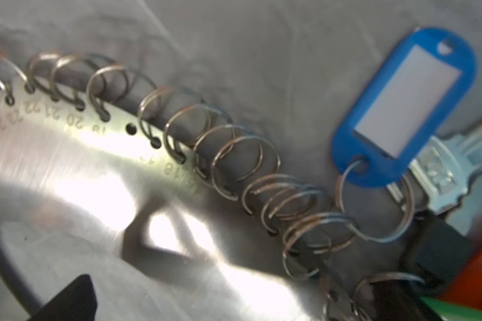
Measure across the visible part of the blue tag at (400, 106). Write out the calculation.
True size ~ 2.3 cm
Edge pixels: (370, 82), (434, 132)
Size in pixels = sqrt((434 - 370)**2 + (132 - 82)**2) = 81 px
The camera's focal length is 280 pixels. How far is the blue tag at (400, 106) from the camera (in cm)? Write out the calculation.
Depth = focal length * true size / size in pixels = 280 * 2.3 / 81 = 8.0 cm
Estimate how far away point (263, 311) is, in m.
0.10
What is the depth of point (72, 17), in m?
0.10
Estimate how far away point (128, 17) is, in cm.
9.4
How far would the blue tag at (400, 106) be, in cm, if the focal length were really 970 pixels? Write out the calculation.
Depth = focal length * true size / size in pixels = 970 * 2.3 / 81 = 27.5 cm
